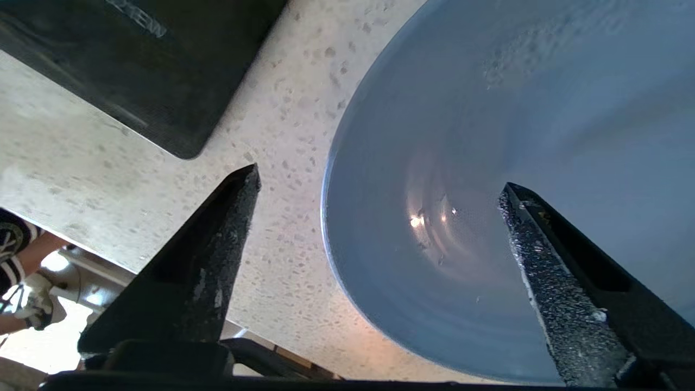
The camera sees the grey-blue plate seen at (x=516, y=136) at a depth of 134 millimeters.
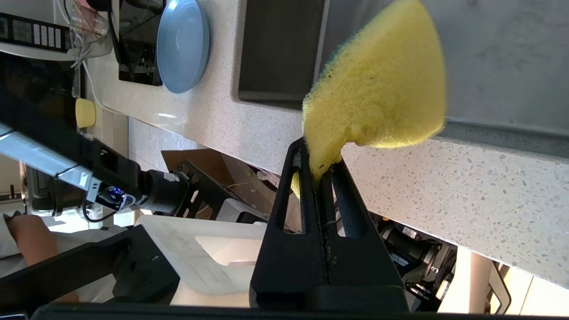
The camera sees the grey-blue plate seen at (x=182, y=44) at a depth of 611 millimeters.
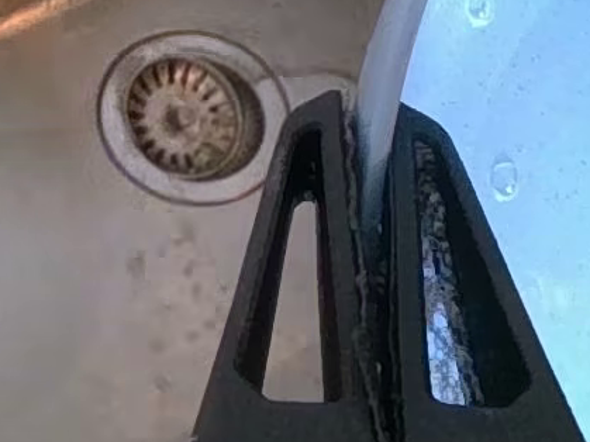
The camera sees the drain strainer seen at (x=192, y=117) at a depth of 545 millimeters.
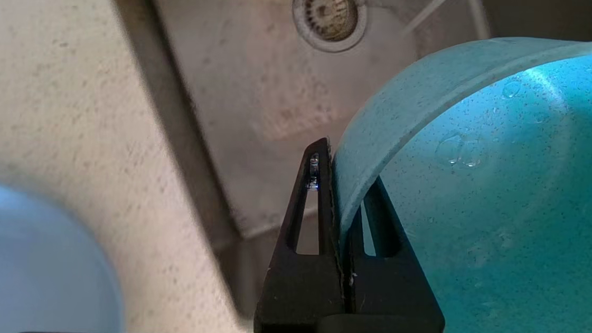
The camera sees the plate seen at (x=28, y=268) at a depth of 240 millimeters.
